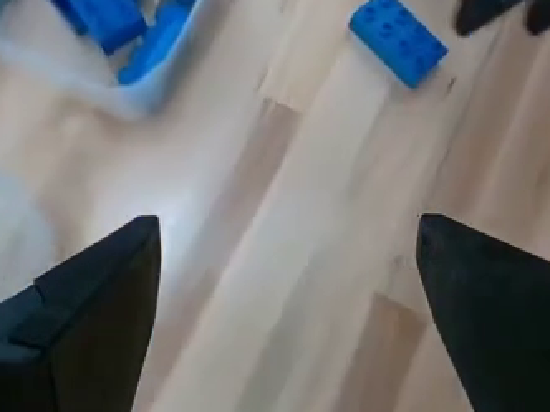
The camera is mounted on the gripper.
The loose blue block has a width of four centimetres.
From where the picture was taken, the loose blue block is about thirty-seven centimetres away.
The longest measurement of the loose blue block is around seven centimetres.
